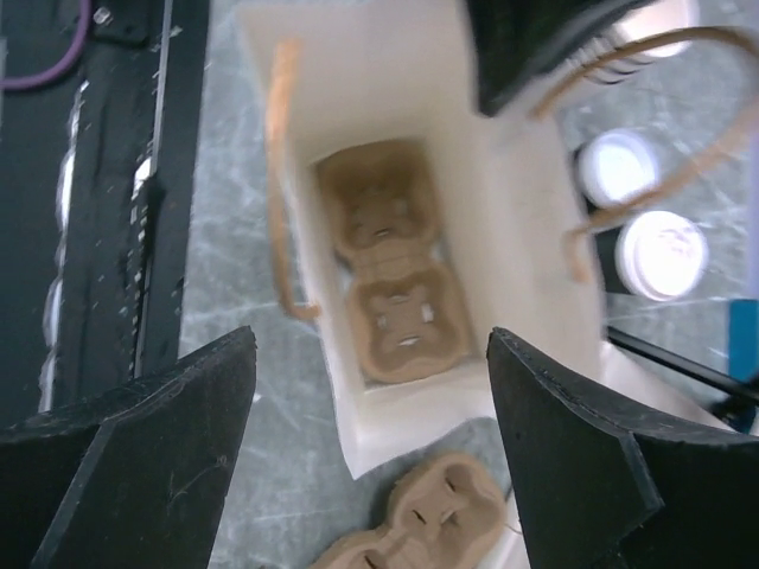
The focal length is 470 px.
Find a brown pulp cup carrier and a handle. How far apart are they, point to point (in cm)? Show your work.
Brown pulp cup carrier: pixel (409, 319), depth ≈ 41.7 cm
Handle: pixel (733, 136), depth ≈ 62.8 cm
Difference in the image plane ≈ 50.7 cm
Depth difference = 62.8 - 41.7 = 21.1 cm
Distance = √(difference in the image plane² + depth difference²) = √(50.7² + 21.1²) = 54.9 cm
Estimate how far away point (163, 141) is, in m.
0.435
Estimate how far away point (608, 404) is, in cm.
8.5
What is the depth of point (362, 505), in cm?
47.3
